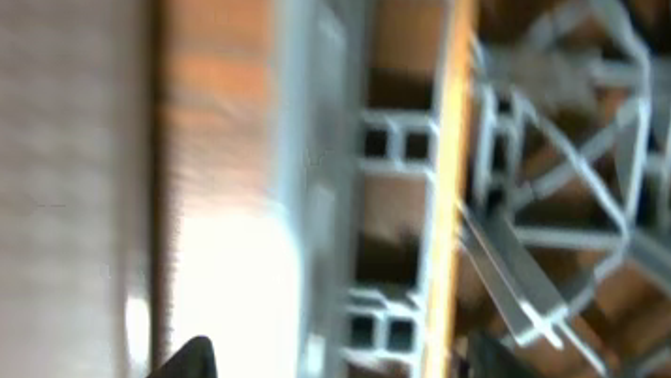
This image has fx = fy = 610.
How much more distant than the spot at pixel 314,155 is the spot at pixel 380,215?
Approximately 0.091 metres
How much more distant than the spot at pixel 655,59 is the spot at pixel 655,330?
Approximately 0.034 metres
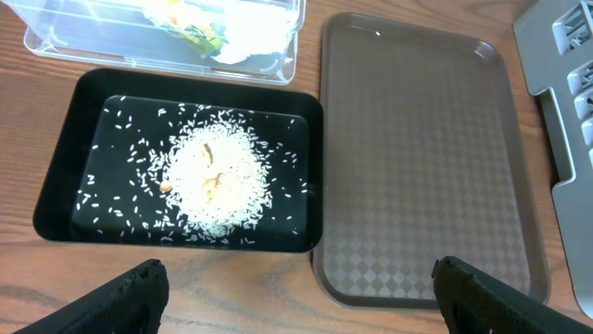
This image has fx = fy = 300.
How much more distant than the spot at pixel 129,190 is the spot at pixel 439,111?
Approximately 0.111 metres
